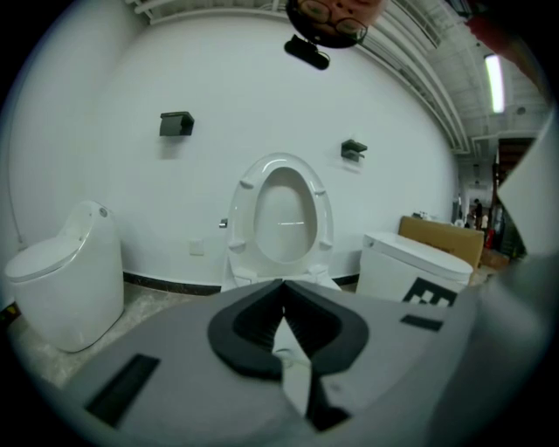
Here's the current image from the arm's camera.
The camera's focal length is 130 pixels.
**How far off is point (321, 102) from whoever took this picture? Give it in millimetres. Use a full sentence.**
Measured from the camera, point (321, 102) is 720 mm away.

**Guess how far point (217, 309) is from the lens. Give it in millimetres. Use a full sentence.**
From where the picture was taken, point (217, 309) is about 62 mm away.

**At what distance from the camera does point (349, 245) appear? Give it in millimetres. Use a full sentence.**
Point (349, 245) lies at roughly 985 mm from the camera.

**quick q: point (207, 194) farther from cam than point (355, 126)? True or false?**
false

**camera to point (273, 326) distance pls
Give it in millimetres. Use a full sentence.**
The range from the camera to point (273, 326) is 89 mm.

